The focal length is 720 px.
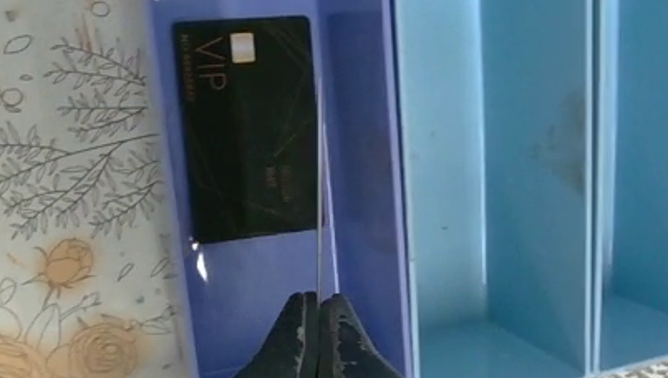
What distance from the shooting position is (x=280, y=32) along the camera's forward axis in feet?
0.924

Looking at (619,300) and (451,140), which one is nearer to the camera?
(451,140)

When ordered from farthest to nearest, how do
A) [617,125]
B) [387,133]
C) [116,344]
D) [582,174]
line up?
1. [617,125]
2. [116,344]
3. [582,174]
4. [387,133]

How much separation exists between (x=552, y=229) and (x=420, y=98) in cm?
7.8

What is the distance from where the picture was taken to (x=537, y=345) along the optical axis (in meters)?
0.296

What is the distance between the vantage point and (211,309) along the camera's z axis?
290 millimetres

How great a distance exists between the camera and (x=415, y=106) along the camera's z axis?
12.11 inches

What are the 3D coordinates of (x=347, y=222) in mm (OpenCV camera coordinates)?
(5, 14, 284)

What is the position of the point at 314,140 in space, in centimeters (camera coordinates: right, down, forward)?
(-0.8, -1.9, 29.1)

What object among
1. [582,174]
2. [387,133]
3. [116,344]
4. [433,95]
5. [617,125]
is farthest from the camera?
[617,125]

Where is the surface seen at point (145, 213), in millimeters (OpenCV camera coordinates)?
(-74, 10, 279)

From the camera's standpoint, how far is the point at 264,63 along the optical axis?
0.921 feet

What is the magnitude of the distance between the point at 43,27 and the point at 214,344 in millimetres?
138

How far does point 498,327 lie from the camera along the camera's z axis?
0.321m

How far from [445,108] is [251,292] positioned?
0.114m

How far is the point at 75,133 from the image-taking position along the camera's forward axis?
0.267m

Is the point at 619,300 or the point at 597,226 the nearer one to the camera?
the point at 597,226

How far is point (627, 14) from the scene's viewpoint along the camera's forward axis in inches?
13.01

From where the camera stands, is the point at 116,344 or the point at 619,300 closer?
the point at 116,344

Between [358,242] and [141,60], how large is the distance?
10.7 centimetres

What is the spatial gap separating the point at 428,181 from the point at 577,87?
3.15 inches

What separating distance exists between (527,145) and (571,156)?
2.7 cm

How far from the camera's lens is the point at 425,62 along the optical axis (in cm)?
30.6
